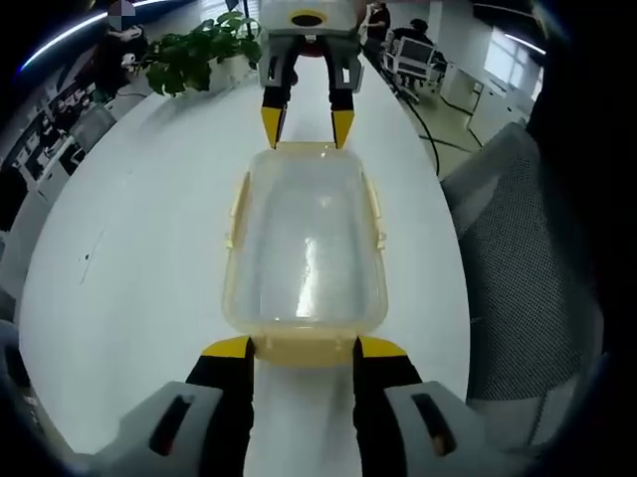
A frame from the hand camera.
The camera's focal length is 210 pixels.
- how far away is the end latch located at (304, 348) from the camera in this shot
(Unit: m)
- 0.109 meters
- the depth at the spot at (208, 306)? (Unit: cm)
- 19.4 centimeters
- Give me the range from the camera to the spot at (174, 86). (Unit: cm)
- 39.8 centimeters
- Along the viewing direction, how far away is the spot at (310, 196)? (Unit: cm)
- 23.2 centimeters
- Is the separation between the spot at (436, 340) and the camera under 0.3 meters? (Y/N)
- Y
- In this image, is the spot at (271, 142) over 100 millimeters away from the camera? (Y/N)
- Y
